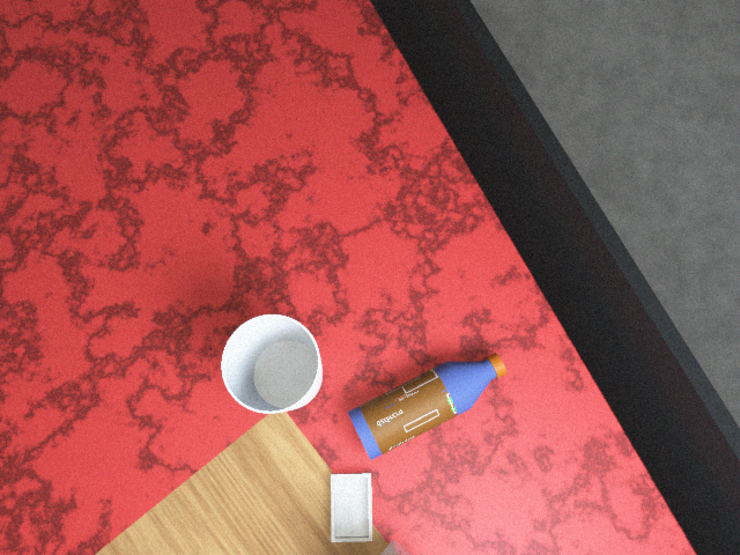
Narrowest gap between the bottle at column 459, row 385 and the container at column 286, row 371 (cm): 4.5
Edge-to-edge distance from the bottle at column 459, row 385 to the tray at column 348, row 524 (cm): 1.9
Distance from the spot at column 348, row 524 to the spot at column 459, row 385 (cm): 21.9
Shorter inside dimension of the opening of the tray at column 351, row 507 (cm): 4.1
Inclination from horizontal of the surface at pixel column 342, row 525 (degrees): 0
